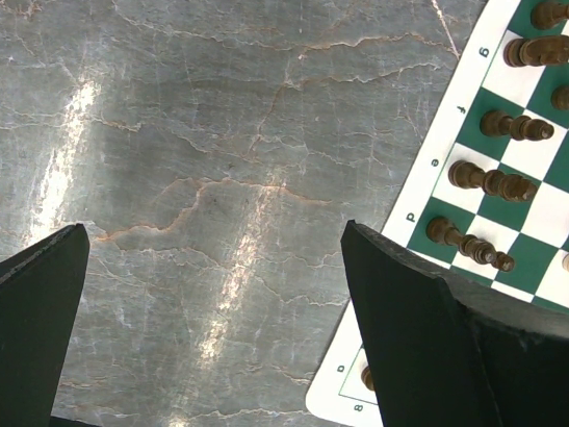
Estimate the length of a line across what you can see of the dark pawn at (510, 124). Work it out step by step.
Actual size: about 4.0 cm
Edges: (482, 121), (554, 131)
Apparent size = sqrt((554 - 482)^2 + (131 - 121)^2) = 73 px
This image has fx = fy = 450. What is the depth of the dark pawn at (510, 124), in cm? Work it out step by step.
Depth = focal length * actual size / apparent size = 450 * 4.0 / 73 = 24.7 cm
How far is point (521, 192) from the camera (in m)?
0.237
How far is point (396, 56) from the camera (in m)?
0.266
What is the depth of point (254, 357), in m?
0.290
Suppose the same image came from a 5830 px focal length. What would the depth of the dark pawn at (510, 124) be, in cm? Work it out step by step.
Depth = focal length * actual size / apparent size = 5830 * 4.0 / 73 = 319.5 cm
